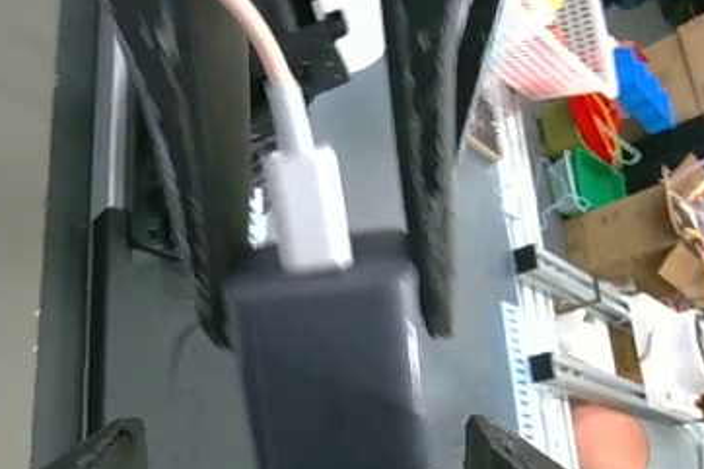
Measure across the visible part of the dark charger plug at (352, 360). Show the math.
True span ≈ 2.6 cm
Opposite edges: (242, 375), (419, 351)
Span in the image = √((419 − 242)² + (375 − 351)²) = 179 px
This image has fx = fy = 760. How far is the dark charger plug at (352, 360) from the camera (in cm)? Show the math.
Distance = focal length × true span / span in the image = 760 × 2.6 / 179 = 11.0 cm
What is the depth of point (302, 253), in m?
0.11
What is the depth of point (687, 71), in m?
3.90
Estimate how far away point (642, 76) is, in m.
3.76
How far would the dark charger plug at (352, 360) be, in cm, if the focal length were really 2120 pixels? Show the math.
Distance = focal length × true span / span in the image = 2120 × 2.6 / 179 = 30.8 cm
